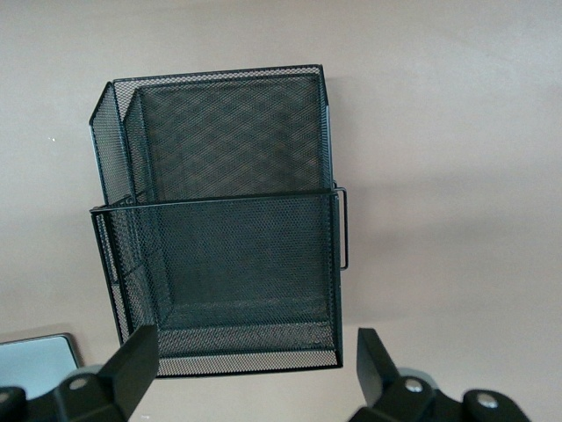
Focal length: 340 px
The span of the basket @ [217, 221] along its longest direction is three hundred fifty-nine millimetres.
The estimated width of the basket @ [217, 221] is two hundred fifty-three millimetres.
